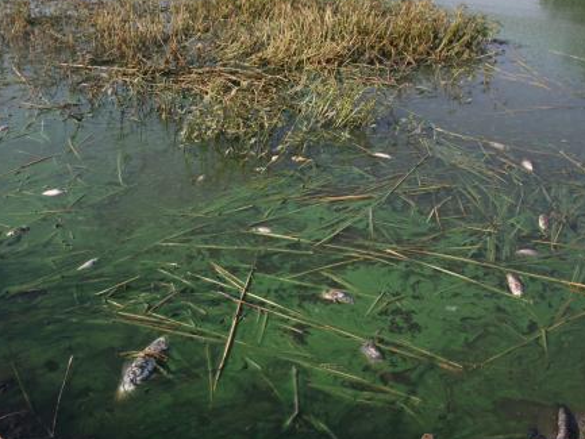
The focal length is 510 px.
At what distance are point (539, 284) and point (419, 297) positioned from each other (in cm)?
72

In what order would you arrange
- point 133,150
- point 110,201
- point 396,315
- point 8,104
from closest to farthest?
point 396,315
point 110,201
point 133,150
point 8,104

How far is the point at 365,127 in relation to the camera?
473 centimetres

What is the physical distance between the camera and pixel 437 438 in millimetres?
2130

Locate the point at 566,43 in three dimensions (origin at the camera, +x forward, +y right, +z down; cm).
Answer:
(728, 394, -252)

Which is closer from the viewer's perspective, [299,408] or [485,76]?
[299,408]

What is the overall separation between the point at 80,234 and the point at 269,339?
1497mm

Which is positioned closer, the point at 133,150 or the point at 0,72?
the point at 133,150

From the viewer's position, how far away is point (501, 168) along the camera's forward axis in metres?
4.08

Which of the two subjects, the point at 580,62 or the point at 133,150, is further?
the point at 580,62

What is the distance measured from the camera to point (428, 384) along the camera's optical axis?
2351mm

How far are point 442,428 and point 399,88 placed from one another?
4.23 m

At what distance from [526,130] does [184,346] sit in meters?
3.83

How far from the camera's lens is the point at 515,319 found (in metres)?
2.70

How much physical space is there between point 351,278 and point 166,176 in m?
1.79

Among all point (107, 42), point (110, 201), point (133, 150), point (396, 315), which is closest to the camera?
point (396, 315)

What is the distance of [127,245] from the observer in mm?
3171

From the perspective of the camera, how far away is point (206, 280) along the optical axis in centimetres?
290

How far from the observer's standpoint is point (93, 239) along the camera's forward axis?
3.22m

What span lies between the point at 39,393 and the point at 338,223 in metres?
1.95

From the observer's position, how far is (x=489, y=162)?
13.7 ft

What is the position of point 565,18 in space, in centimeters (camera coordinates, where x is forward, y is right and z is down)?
(852, 458, -338)

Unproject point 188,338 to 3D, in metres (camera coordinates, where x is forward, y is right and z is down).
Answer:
(2.56, -0.52, 0.59)
